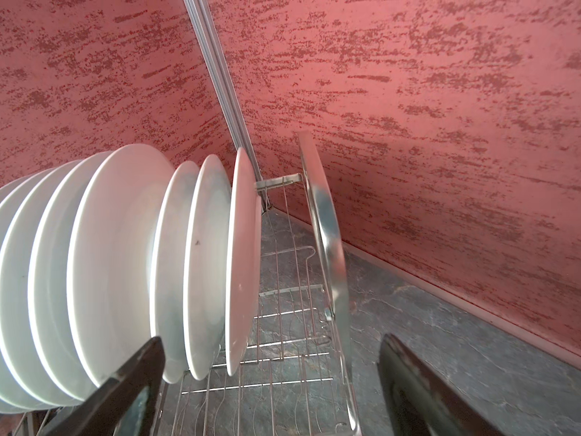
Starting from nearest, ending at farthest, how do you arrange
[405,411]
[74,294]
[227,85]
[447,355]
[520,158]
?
[405,411] < [74,294] < [520,158] < [447,355] < [227,85]

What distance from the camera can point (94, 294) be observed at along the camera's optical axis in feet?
0.43

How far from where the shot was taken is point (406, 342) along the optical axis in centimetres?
47.8

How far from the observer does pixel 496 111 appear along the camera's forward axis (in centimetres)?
29.9

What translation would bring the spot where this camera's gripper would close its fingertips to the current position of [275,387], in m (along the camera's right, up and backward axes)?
(-0.020, -0.244, -0.365)

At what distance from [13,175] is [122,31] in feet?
0.95

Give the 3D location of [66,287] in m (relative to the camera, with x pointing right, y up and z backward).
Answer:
(-0.135, -0.039, -0.136)

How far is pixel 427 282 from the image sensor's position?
0.56m

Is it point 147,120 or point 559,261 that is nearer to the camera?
point 559,261

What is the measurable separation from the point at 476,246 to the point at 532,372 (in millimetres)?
195

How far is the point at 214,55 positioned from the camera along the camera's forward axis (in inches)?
20.39

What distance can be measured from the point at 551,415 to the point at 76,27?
89.5 cm

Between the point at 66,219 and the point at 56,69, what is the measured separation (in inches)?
15.13

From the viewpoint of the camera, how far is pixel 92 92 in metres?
0.40

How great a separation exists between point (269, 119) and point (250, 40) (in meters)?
0.15

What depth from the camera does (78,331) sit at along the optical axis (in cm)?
12.6

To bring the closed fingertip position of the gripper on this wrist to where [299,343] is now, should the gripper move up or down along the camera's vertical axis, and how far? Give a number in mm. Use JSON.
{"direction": "down", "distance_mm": 189}

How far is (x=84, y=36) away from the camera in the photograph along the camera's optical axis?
0.36m

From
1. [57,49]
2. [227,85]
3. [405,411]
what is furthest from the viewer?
[227,85]

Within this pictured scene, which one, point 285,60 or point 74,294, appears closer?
point 74,294

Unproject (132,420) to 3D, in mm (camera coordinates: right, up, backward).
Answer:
(-52, -62, -78)

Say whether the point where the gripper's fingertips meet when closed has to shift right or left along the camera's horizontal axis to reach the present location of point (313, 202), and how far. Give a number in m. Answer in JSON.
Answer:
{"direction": "right", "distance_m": 0.025}

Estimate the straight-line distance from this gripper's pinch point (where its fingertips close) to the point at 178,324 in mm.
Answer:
100

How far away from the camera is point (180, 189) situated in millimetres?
171

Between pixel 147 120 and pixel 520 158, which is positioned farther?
pixel 147 120

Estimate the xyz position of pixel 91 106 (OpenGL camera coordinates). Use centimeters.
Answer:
(-35.5, 18.6, -40.1)

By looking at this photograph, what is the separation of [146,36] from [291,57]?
0.28 meters
